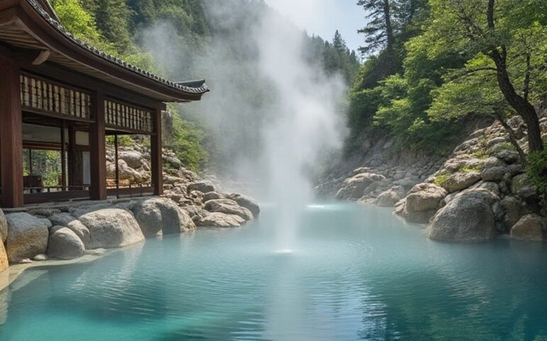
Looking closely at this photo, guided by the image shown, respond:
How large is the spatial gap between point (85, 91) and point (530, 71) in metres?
12.6

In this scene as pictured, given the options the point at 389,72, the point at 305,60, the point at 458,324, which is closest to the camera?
the point at 458,324

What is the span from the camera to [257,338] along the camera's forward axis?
490cm

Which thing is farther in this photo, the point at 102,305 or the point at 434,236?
the point at 434,236

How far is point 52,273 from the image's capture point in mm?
8086

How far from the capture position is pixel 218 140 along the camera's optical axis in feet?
176

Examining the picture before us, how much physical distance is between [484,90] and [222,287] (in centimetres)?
1081

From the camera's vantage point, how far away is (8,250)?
855 centimetres

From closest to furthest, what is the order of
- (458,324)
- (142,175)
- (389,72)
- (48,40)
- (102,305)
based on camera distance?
(458,324), (102,305), (48,40), (142,175), (389,72)

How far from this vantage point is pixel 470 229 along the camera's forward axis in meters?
11.9

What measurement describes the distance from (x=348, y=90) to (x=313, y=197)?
15.3m

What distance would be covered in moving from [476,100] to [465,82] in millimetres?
665

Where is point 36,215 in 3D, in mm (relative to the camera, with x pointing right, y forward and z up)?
(-5441, 10264, -1039)

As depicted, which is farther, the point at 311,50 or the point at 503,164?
the point at 311,50

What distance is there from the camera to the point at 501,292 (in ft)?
21.7

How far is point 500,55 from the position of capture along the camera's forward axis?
40.8 ft

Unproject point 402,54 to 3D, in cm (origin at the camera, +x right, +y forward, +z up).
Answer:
(1108, 3813, 993)

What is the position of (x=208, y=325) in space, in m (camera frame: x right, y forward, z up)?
(-0.79, 5.32, -1.89)

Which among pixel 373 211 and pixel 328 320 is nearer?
pixel 328 320

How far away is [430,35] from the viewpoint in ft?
46.3

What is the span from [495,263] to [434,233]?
355 cm

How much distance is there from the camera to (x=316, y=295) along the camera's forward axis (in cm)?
668

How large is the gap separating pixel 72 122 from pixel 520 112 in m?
14.6
